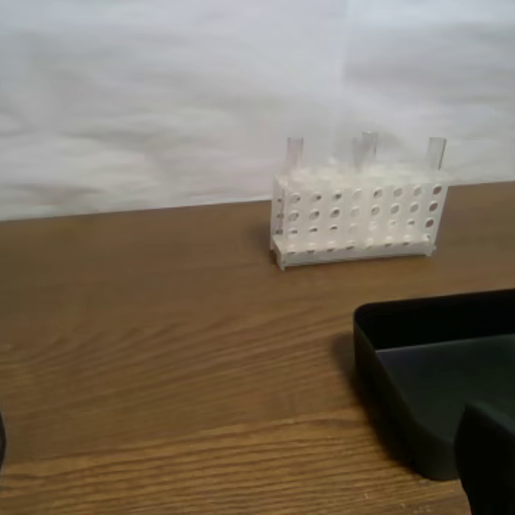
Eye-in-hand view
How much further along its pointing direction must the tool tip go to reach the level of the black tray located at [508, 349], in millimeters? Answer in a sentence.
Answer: Projected onto the approach axis, the distance from the fingertips to the black tray located at [508, 349] comes to 242 millimeters.
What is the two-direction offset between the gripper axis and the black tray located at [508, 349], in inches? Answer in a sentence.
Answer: The in-plane displacement from the gripper axis to the black tray located at [508, 349] amounts to 8.9 inches to the right and 6.3 inches down.
